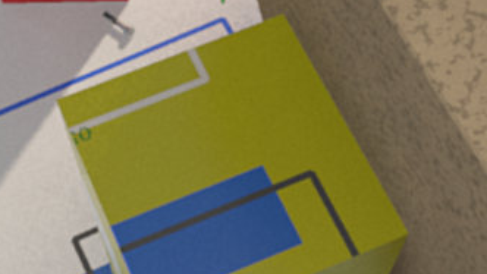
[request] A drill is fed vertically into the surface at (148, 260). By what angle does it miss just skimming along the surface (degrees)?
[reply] 90
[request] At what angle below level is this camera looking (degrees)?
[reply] 62
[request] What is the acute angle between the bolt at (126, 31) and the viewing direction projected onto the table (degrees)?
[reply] 52
